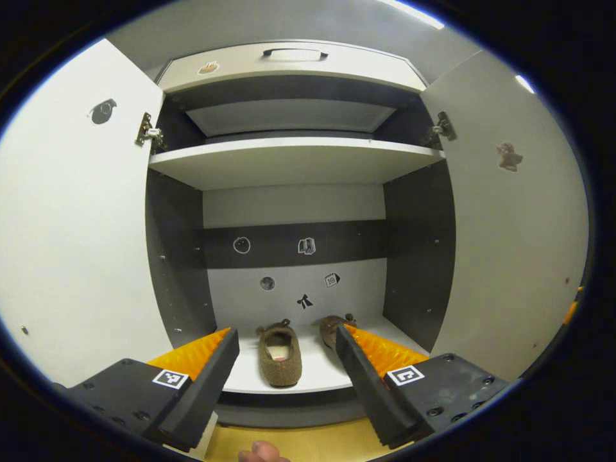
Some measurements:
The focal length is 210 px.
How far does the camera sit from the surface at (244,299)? Approximately 49.8 cm.
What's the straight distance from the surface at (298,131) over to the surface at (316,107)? Straight line: 11.9 cm.
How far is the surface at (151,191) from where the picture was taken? Depth: 24.9 cm.
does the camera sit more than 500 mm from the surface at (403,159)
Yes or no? no
